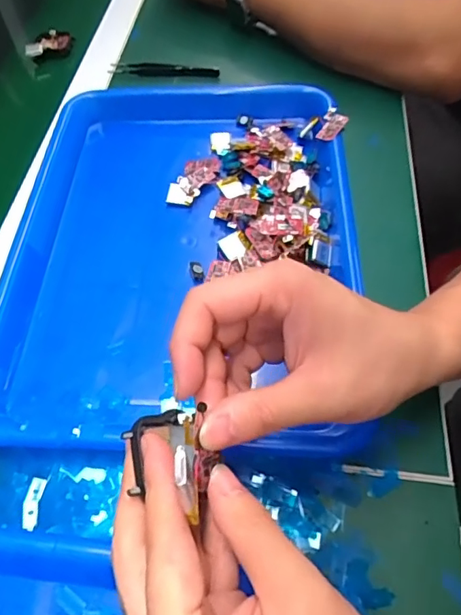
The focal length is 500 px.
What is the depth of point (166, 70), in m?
0.524
